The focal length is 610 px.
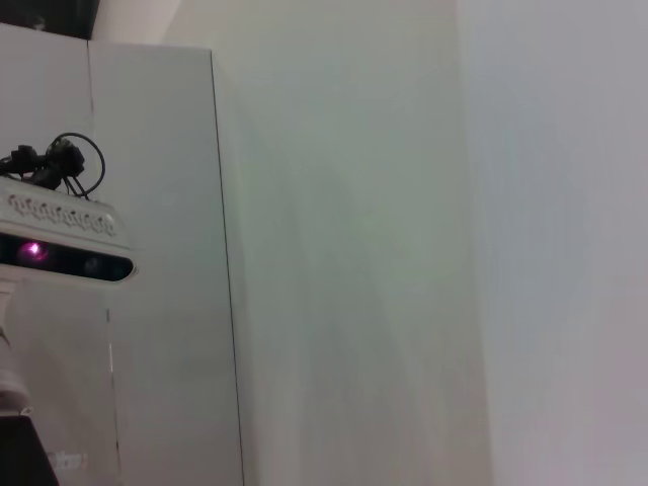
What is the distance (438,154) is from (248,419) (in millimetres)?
859

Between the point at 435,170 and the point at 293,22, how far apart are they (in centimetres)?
49.3

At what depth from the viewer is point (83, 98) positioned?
4.389 feet

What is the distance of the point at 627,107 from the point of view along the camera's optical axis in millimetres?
495

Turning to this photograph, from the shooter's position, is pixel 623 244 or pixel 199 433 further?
pixel 199 433

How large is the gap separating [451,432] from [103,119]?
1020 mm

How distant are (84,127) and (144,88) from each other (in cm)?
16.2

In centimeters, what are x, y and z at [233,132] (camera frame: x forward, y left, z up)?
(136.0, 21.6, 25.0)

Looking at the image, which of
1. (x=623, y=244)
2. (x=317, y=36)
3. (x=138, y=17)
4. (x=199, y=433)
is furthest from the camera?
(x=138, y=17)

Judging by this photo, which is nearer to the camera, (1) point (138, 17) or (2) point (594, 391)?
(2) point (594, 391)

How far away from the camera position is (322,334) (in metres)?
1.026

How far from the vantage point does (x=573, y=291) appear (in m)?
0.550

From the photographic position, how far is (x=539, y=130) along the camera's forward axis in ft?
1.903

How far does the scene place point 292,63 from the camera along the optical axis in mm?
1084

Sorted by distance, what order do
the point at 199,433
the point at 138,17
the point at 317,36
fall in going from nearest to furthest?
1. the point at 317,36
2. the point at 199,433
3. the point at 138,17

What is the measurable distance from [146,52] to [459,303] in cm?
104.2

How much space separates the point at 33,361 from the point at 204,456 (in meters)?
0.409

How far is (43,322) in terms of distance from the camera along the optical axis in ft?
4.130

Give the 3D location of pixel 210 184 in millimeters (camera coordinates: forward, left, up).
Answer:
(1428, 281, 140)

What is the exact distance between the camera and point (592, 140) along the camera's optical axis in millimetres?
526

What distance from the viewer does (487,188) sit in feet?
2.130

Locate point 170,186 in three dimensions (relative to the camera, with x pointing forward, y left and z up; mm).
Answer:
(1390, 362, 132)
